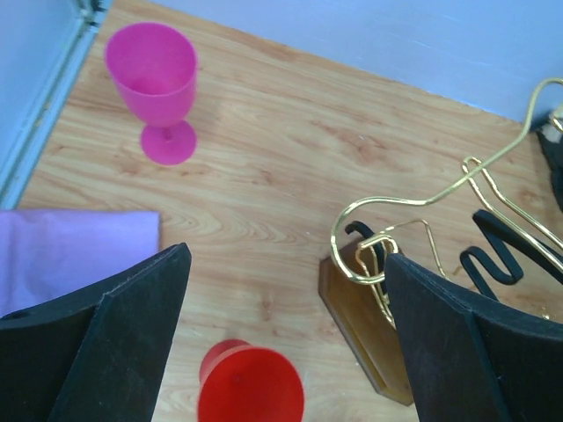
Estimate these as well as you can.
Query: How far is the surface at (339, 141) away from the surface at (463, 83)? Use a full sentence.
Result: The Euclidean distance from the surface at (339, 141) to the surface at (463, 83) measures 9.7 in.
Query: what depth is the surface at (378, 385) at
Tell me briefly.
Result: The surface at (378, 385) is at a depth of 17.1 in.
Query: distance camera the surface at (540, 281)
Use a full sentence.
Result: From the look of it, the surface at (540, 281) is 21.5 in from the camera.
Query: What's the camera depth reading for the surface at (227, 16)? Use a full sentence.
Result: The z-distance from the camera to the surface at (227, 16) is 21.2 in.
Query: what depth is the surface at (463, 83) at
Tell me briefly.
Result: The camera depth at the surface at (463, 83) is 22.8 in.
